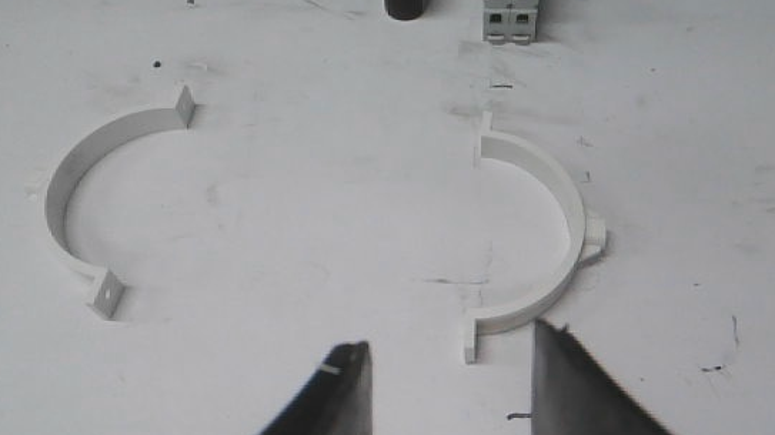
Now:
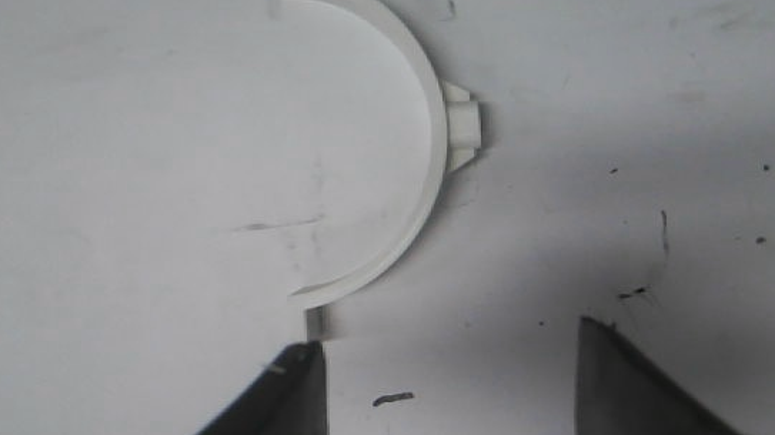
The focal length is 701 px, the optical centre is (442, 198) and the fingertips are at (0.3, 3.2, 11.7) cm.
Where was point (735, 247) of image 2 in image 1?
out of view
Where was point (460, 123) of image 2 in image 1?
[594, 227]
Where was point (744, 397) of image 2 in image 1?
out of view
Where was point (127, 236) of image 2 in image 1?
[352, 273]
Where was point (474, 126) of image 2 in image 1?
[603, 232]
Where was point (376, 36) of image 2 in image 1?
[537, 184]
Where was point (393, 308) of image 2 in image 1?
[529, 350]
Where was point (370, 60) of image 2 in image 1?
[533, 196]
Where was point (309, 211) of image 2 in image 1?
[478, 277]
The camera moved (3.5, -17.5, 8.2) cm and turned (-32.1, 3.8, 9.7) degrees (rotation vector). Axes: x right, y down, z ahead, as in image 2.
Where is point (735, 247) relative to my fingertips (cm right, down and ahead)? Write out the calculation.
Match in image 1: out of view, so can't triangulate
Depth ≈ 26.8 cm
Right of the camera = (x - centre x) * depth / focal length = (735 - 442) * 26.8 / 701 = 11.2 cm
Down from the camera = (y - centre y) * depth / focal length = (247 - 198) * 26.8 / 701 = 1.9 cm
Offset = (right, down, depth) - fingertips = (11.2, 1.9, 26.8) - (0.3, 3.2, 11.7) = (10.9, -1.3, 15.1) cm
Between the fingers? no
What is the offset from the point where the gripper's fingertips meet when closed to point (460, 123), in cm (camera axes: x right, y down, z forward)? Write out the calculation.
Match in image 1: (594, 227)
Lens distortion: small
With the camera's turn undone = (594, 227) rotated by (32.1, -3.8, -9.7) degrees = (531, -226)
Disparity in y = -226 - 123 = -349 px
Pixels from centre = -226 - 198 = -424 px
Depth = (focal length * move down - pixels from centre * move ahead) / disparity = (701 * (-17.5) - (-424) * 8.2) / (-349) = (-12267.5 - (-3476.8)) / (-349) = -8790.7 / (-349) = 25.2 cm
Right of the camera = (x - centre x) * depth / focal length = (460 - 442) * 25.2 / 701 = 0.6 cm
Down from the camera = (y - centre y) * depth / focal length = (123 - 198) * 25.2 / 701 = -2.7 cm
Offset = (right, down, depth) - fingertips = (0.6, -2.7, 25.2) - (0.3, 3.2, 11.7) = (0.3, -5.9, 13.5) cm
Between the fingers? no
